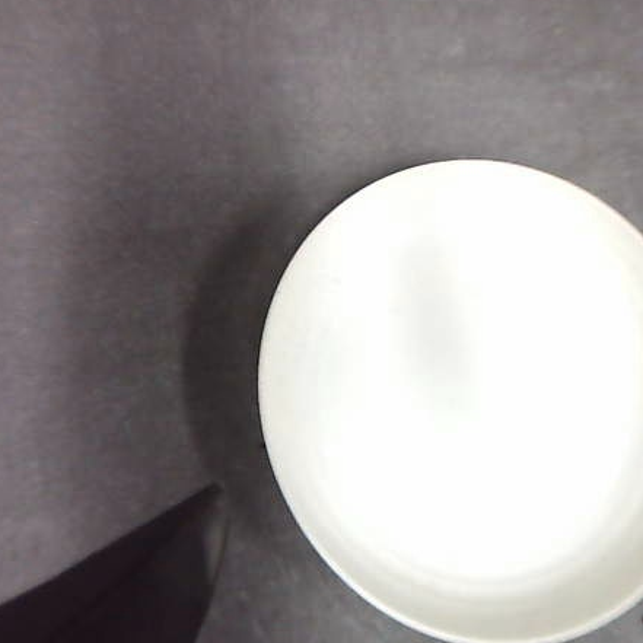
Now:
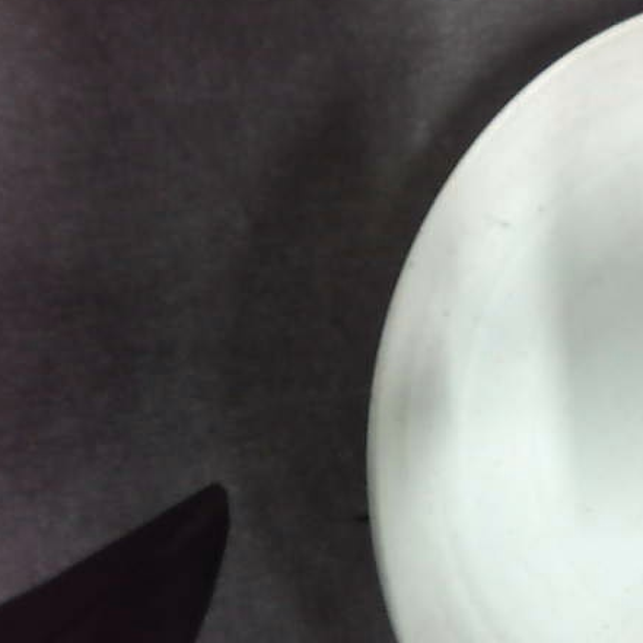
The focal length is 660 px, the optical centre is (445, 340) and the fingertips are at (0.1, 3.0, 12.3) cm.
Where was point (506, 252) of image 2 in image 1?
[339, 299]
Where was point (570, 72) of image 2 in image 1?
[372, 194]
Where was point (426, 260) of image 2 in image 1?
[287, 299]
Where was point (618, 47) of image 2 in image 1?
[404, 183]
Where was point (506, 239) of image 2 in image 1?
[338, 291]
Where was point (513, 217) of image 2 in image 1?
[342, 277]
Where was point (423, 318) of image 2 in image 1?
[287, 338]
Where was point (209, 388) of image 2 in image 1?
[174, 374]
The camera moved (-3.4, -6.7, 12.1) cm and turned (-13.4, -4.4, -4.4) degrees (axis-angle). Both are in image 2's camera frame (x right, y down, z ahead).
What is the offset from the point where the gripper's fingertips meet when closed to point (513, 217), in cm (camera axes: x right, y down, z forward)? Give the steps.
Same point in image 1: (342, 277)
Lens distortion: small
Corrected for the turn = (342, 277) rotated by (13.4, 4.4, 4.4) degrees = (401, 110)
Shift in x = 401 - 513 = -112 px
Pixels from centre = 401 - 445 = -44 px
Depth = (focal length · move right - pixels from centre · move ahead) / shift = (660 · (-3.4) - (-44) · 12.1) / (-112) = (-2244 - (-532.4)) / (-112) = -1711.6 / (-112) = 15.3 cm
Right of the camera = (x - centre x) · depth / focal length = (513 - 445) · 15.3 / 660 = 1.6 cm
Down from the camera = (y - centre y) · depth / focal length = (217 - 340) · 15.3 / 660 = -2.9 cm
From the fingertips = (right, down, depth) - fingertips = (1.6, -2.9, 15.3) - (0.1, 3.0, 12.3) = (1.5, -5.9, 3.0) cm
Between the fingers? no
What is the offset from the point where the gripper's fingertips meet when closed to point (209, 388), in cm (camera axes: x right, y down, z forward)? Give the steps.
Same point in image 1: (174, 374)
Lens distortion: small
Corrected for the turn = (174, 374) rotated by (13.4, 4.4, 4.4) degrees = (231, 201)
Shift in y = 201 - 388 = -187 px
Pixels from centre = 201 - 340 = -139 px
Depth = (focal length · move down - pixels from centre · move ahead) / shift = (660 · (-6.7) - (-139) · 12.1) / (-187) = (-4422 - (-1681.9)) / (-187) = -2740.1 / (-187) = 14.7 cm
Right of the camera = (x - centre x) · depth / focal length = (209 - 445) · 14.7 / 660 = -5.3 cm
Down from the camera = (y - centre y) · depth / focal length = (388 - 340) · 14.7 / 660 = 1.1 cm
From the fingertips = (right, down, depth) - fingertips = (-5.3, 1.1, 14.7) - (0.1, 3.0, 12.3) = (-5.4, -1.9, 2.4) cm
Between the fingers? no
